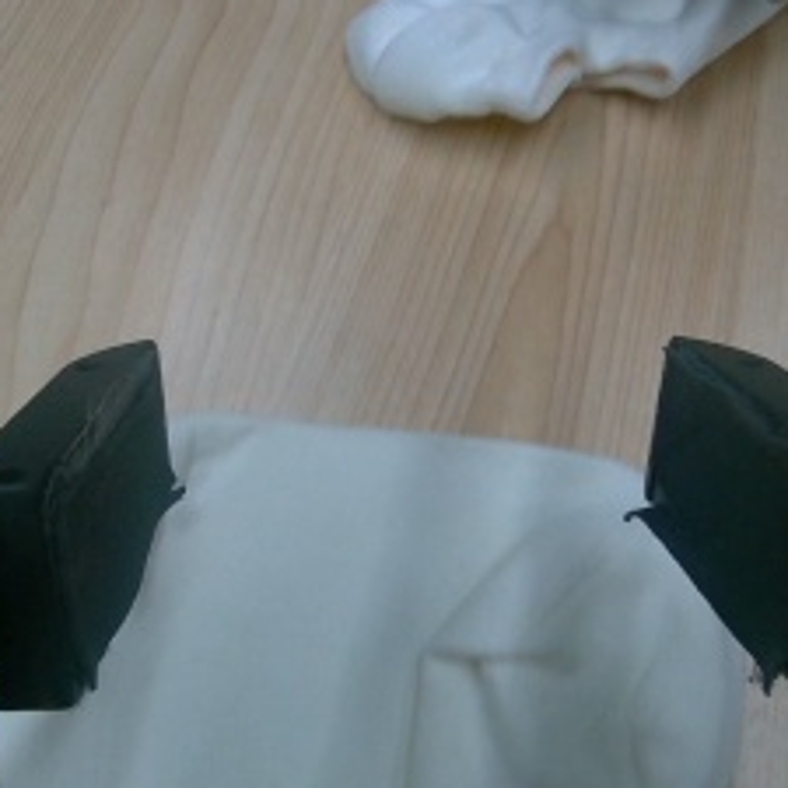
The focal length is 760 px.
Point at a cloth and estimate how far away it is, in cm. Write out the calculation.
Position in the image: (460, 50)
Opposite edges: (348, 56), (719, 56)
Apparent size = 719 − 348 = 371 px
Physical size ≈ 8.9 cm
Depth = focal length × physical size / apparent size = 760 × 8.9 / 371 = 18.2 cm
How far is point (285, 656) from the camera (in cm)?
13.9
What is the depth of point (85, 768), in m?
0.137
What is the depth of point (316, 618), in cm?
14.1
